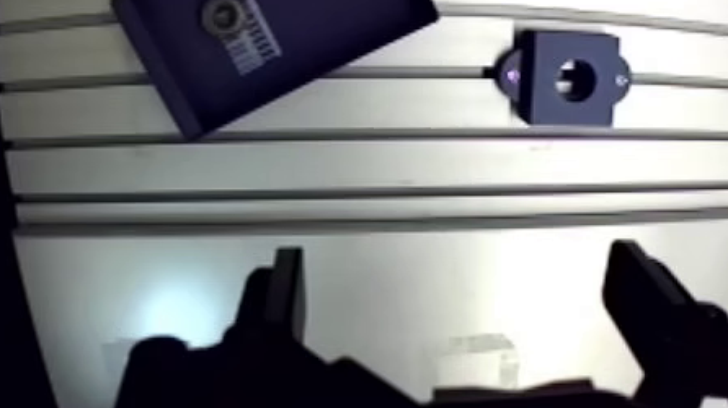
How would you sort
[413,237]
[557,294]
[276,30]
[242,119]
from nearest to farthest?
[276,30]
[242,119]
[413,237]
[557,294]

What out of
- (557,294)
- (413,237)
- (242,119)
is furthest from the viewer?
(557,294)

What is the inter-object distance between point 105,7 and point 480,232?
35.7 centimetres

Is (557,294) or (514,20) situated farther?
(557,294)

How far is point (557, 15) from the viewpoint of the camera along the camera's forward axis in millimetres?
476

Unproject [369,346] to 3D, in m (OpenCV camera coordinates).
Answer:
(0.005, 0.130, 0.561)

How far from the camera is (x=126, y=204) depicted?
501 millimetres

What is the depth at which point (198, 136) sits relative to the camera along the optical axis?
45.3 centimetres

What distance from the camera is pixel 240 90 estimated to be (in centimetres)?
46.7

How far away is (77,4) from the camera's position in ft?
1.427

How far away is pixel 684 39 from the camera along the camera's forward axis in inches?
19.09

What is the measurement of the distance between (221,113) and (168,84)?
0.050 m

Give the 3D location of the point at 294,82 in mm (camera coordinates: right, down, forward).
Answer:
(-51, -90, 456)

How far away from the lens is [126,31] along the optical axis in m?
0.418

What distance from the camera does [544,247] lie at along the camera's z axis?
1.762ft

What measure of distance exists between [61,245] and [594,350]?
51.1 cm

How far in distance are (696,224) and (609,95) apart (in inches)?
6.92

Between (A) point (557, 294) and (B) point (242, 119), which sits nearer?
(B) point (242, 119)

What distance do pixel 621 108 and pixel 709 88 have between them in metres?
0.097

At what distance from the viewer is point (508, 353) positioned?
574mm

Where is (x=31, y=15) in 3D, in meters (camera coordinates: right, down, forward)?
(-0.265, -0.150, 0.433)

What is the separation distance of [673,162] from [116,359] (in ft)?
1.794
